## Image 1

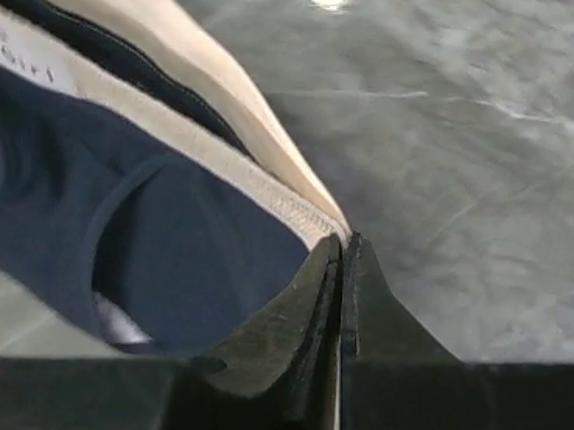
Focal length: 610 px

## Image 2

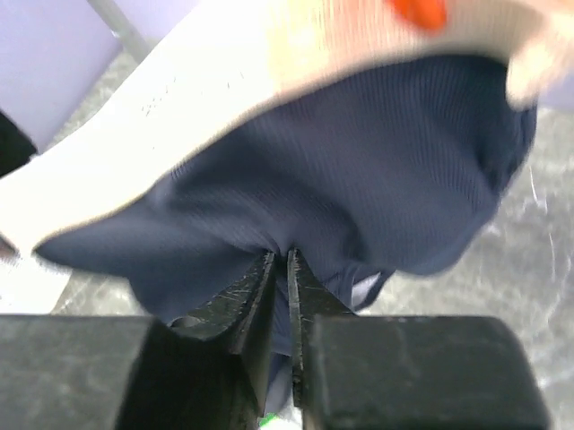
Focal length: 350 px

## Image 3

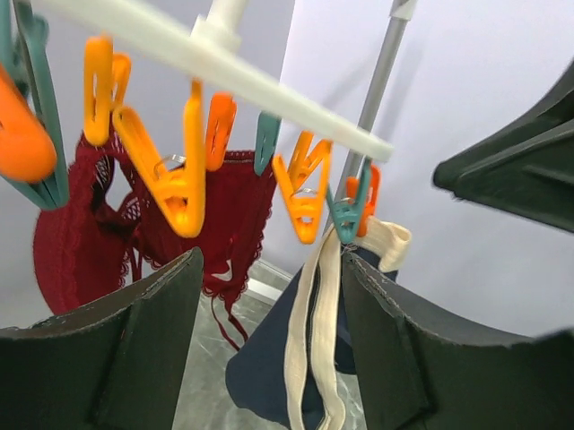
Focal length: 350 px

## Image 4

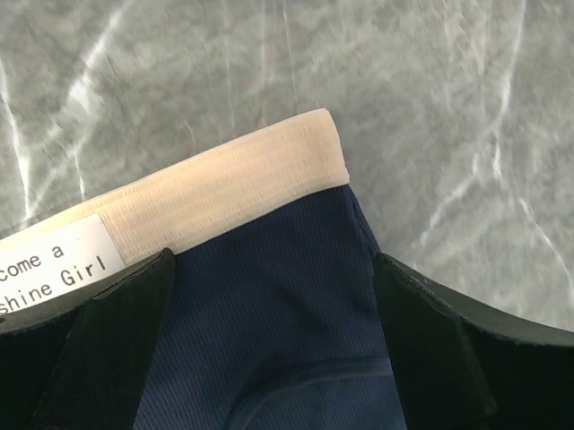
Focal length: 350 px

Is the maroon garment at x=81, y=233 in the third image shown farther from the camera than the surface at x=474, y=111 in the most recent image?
yes
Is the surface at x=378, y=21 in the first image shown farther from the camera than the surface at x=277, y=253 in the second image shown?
yes
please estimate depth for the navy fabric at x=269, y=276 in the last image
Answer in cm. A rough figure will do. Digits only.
16
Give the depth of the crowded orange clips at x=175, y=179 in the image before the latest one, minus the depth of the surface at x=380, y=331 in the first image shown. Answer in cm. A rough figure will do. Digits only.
5
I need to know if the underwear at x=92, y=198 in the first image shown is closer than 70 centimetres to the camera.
yes
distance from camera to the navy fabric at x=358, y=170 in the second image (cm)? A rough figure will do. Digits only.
14
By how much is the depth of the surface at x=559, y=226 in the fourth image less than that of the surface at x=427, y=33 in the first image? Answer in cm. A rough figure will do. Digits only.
6
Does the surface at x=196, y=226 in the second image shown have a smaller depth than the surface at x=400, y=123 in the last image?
yes
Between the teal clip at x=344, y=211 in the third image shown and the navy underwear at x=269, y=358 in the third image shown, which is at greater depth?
navy underwear
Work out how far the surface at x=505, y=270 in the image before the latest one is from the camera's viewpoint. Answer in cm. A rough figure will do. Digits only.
60
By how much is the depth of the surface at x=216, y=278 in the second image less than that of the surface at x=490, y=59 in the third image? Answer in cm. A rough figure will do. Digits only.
35
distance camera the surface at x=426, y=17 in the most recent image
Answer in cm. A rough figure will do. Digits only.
19
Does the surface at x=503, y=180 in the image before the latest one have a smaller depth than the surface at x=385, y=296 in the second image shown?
yes
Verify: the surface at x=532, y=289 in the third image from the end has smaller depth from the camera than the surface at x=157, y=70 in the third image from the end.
no
